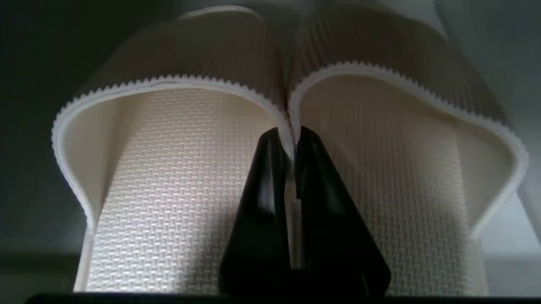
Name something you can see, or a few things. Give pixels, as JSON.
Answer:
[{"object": "white slippers", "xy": [169, 176]}]

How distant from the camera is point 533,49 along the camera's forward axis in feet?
0.762

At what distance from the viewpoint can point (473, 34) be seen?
0.846ft

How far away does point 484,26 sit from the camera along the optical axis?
252mm

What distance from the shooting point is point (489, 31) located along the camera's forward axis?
253 millimetres

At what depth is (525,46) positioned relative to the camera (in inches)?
9.41
